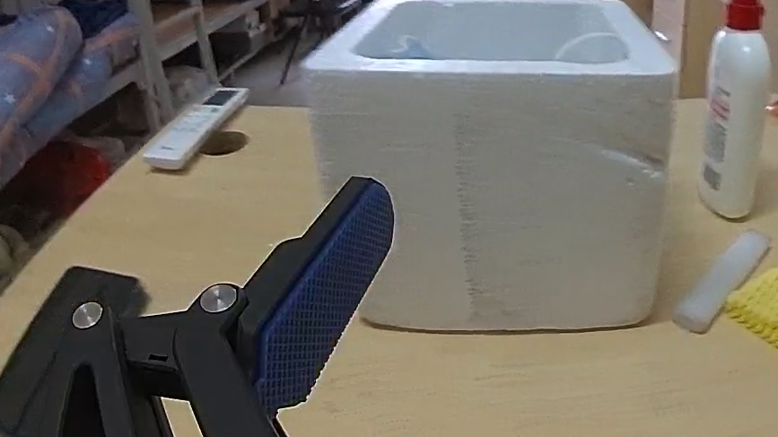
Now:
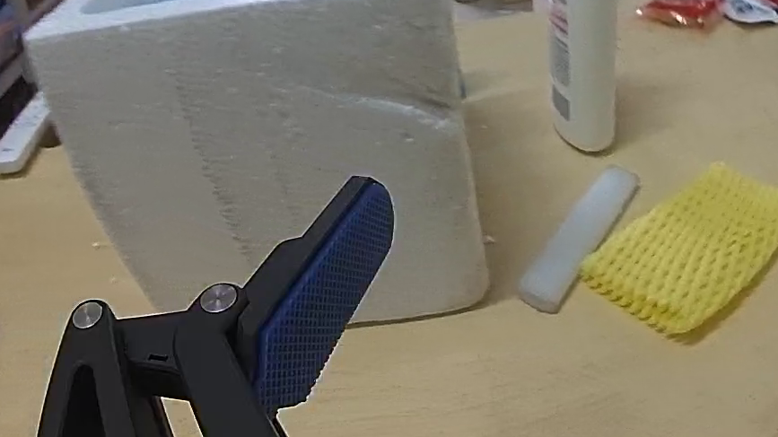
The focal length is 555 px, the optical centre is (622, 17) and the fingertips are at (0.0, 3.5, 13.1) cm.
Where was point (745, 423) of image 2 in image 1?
out of view
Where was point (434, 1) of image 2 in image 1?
[669, 86]
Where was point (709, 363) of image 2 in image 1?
out of view
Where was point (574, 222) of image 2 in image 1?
[720, 267]
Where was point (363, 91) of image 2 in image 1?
[605, 144]
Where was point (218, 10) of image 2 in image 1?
[514, 74]
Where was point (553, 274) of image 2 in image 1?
[705, 304]
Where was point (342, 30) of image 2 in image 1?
[601, 100]
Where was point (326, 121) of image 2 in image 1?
[573, 164]
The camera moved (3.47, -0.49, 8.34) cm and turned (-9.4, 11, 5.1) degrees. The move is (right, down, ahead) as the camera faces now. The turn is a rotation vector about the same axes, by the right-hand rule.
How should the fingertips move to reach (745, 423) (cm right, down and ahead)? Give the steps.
In image 1: out of view, so can't triangulate
Estimated depth ≈ 17.2 cm
Right of the camera ≈ 4.9 cm
Down from the camera ≈ 16.1 cm
From the fingertips = (right, down, depth) - fingertips = (4.9, 16.1, 17.2) - (0.0, 3.5, 13.1) = (4.9, 12.6, 4.1) cm
Between the fingers? no
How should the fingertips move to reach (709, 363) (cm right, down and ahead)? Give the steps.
In image 1: out of view, so can't triangulate
Estimated depth ≈ 20.2 cm
Right of the camera ≈ 3.7 cm
Down from the camera ≈ 14.9 cm
From the fingertips = (right, down, depth) - fingertips = (3.7, 14.9, 20.2) - (0.0, 3.5, 13.1) = (3.7, 11.4, 7.1) cm
Between the fingers? no
